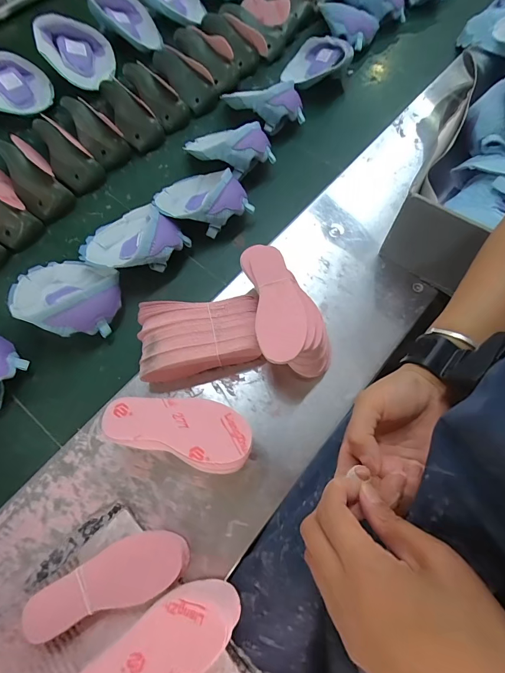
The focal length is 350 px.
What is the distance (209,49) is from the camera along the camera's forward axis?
2.093ft

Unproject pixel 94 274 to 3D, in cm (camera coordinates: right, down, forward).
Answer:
(-23.5, -9.3, 52.4)

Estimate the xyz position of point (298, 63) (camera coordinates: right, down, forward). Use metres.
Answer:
(0.095, -0.567, 0.699)

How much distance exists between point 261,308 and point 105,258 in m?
0.265

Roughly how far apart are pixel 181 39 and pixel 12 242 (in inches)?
19.58

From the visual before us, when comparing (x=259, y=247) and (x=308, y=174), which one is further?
(x=308, y=174)

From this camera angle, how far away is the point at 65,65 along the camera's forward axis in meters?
0.627

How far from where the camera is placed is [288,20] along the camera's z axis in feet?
2.245

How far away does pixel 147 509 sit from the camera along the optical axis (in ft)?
1.352

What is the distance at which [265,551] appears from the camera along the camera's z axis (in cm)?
38.5

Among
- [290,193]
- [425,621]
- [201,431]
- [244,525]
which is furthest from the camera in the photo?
[290,193]

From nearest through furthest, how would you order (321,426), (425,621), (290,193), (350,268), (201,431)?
(425,621) < (201,431) < (321,426) < (350,268) < (290,193)

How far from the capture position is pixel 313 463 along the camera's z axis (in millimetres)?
416

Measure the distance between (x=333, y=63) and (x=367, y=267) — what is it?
1.394 ft

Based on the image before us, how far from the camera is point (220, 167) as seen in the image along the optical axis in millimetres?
585

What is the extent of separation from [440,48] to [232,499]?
105.5cm

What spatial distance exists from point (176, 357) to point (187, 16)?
0.734m

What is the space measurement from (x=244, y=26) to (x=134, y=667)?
0.926 m

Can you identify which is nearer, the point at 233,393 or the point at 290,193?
the point at 233,393

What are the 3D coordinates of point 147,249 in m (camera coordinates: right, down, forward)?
(-0.143, -0.119, 0.475)

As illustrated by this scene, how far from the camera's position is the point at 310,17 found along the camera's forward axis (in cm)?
72.4

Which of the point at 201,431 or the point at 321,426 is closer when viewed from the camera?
the point at 201,431

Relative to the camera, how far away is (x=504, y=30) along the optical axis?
0.504m
